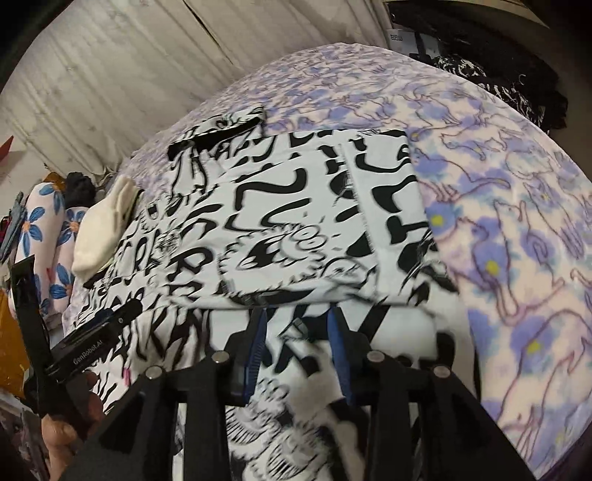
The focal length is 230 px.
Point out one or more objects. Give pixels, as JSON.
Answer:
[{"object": "bed", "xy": [518, 207]}]

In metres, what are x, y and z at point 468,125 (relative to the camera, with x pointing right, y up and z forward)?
(0.261, 0.197, 0.228)

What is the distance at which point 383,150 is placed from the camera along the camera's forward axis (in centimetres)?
25.6

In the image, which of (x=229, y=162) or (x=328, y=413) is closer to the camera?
(x=328, y=413)

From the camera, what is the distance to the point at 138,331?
285mm

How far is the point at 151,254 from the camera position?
381mm

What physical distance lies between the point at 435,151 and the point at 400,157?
0.196ft

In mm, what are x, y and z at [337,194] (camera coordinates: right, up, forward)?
(46, 69, 252)

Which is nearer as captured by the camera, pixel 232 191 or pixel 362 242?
pixel 362 242

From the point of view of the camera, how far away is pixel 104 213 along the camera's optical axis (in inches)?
18.64

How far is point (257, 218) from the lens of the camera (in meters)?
0.287

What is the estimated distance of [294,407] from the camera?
142 mm

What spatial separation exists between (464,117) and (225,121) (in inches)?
22.36

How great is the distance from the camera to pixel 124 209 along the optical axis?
0.506 m

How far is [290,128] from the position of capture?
389 mm

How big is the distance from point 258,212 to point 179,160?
30.7cm

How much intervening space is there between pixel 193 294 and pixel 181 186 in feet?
0.965

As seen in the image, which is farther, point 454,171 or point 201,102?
point 201,102
